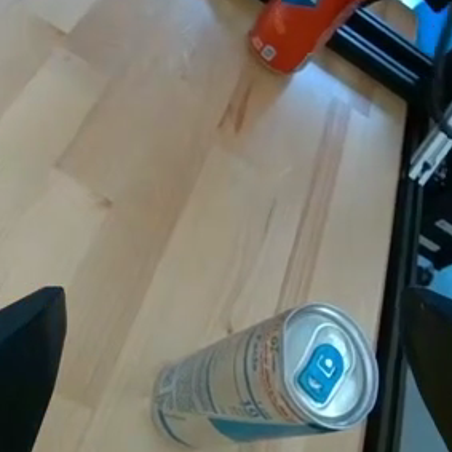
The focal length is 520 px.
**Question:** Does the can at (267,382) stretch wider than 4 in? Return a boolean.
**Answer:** False

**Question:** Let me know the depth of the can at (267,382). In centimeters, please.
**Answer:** About 21.0 cm.

